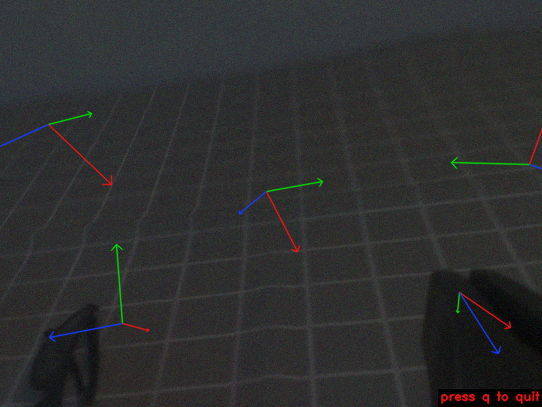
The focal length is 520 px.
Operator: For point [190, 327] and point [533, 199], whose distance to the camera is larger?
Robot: Point [533, 199].
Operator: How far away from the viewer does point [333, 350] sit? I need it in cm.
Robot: 32.8cm.
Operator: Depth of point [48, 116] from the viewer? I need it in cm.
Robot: 73.7cm.
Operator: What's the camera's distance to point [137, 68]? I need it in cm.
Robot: 78.9cm.
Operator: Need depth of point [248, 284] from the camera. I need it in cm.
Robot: 38.9cm.
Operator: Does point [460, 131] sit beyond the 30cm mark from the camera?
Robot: Yes.
